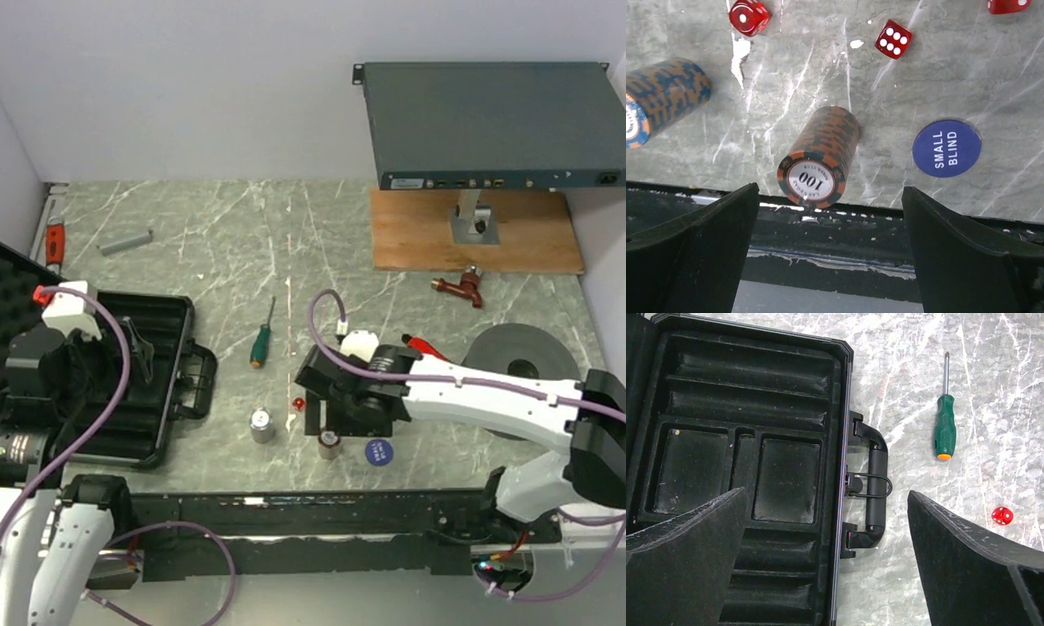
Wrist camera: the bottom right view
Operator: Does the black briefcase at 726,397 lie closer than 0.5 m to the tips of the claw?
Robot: Yep
